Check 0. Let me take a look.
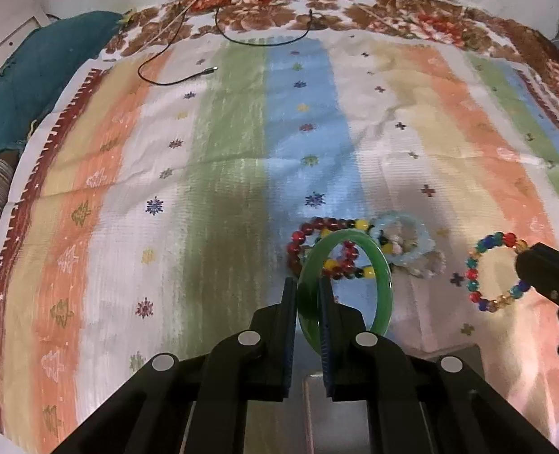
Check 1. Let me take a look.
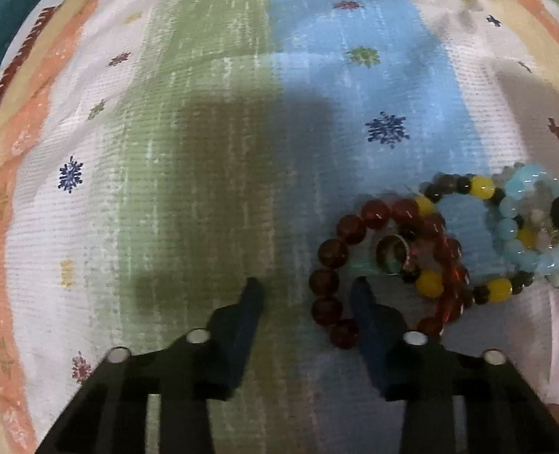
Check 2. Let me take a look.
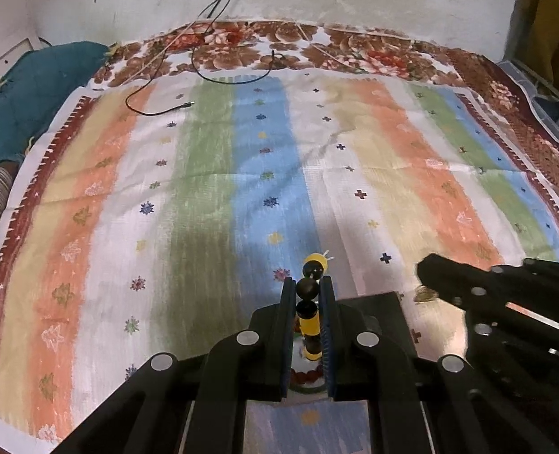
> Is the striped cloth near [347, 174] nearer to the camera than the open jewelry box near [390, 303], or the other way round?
the open jewelry box
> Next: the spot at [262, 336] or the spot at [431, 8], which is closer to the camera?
the spot at [262, 336]
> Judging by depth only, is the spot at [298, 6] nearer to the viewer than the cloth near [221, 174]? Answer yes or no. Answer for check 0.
no
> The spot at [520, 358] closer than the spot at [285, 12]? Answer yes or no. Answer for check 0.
yes
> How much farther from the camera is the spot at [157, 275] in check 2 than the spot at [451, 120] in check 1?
200 millimeters
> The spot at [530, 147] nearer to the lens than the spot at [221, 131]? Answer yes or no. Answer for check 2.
no
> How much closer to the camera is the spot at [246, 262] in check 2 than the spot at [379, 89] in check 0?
63 millimeters
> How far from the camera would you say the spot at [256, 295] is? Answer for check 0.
around 259 millimeters
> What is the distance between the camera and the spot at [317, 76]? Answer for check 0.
around 429 millimeters
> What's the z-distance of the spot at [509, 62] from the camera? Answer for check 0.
around 508 millimeters
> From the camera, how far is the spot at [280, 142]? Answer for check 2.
around 494 millimeters
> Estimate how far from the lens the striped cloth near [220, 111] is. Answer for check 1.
around 140 millimeters
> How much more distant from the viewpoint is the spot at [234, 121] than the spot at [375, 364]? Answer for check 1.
around 64 millimeters
